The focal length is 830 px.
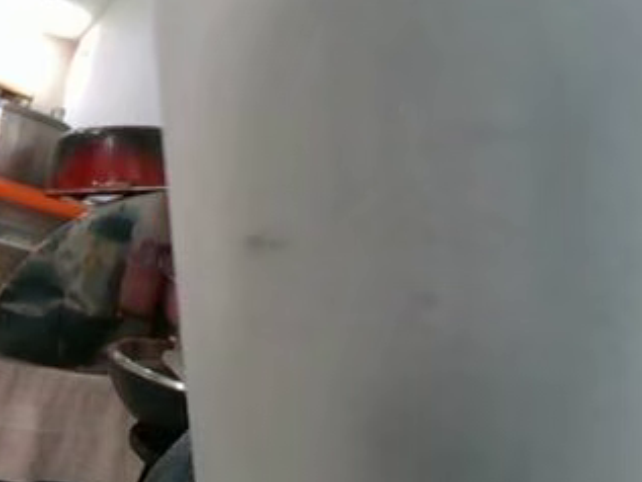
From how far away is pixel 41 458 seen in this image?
1308mm

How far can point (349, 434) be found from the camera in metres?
0.057

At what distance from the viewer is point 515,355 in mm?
54

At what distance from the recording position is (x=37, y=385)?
1.292m

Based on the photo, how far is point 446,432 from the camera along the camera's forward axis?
0.181 feet

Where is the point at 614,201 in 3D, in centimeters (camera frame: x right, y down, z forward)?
(2.0, -0.3, 5.4)

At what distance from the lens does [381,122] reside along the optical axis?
2.12 inches

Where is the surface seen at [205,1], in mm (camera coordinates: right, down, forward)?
(-8, -17, 59)

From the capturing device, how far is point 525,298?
0.178 feet

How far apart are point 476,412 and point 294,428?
0.043 ft

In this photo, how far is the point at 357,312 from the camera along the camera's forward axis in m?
0.056

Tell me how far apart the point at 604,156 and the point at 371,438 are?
0.081 feet

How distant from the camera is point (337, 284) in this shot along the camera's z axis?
0.185ft

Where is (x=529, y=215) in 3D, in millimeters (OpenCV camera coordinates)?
(14, -2, 54)

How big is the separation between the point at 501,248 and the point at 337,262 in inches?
0.43

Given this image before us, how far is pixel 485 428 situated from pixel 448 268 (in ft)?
0.037
